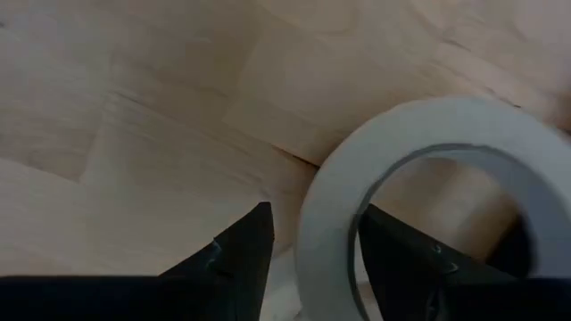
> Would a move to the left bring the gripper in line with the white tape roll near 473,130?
No
